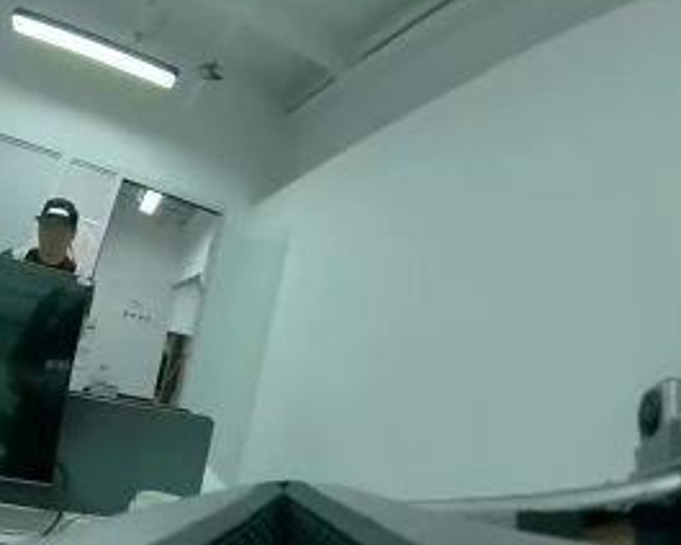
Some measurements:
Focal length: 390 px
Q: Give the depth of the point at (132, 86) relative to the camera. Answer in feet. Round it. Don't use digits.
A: nine feet
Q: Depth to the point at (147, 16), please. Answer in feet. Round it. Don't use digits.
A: seven feet
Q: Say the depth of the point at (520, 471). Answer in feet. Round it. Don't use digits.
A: four feet
